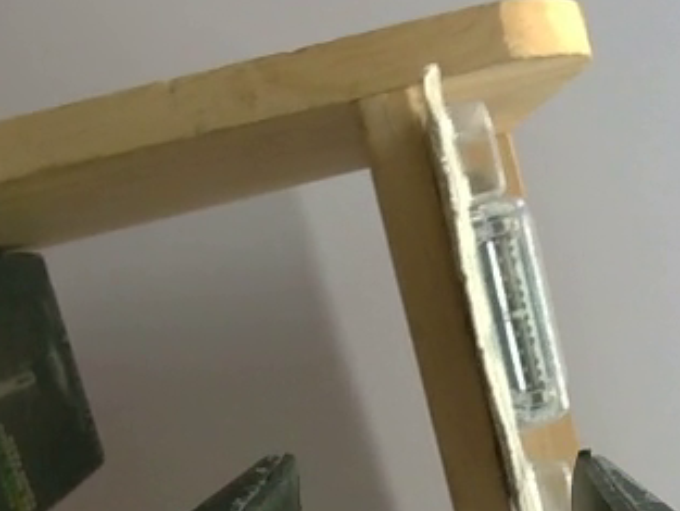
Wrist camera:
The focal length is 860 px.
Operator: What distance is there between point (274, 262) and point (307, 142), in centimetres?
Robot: 22.5
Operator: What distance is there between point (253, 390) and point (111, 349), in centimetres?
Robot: 8.0
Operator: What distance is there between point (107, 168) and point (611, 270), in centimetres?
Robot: 31.4
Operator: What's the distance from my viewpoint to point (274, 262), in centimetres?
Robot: 48.1
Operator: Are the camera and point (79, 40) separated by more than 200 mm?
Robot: Yes
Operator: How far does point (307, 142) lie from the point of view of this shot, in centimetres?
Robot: 26.0
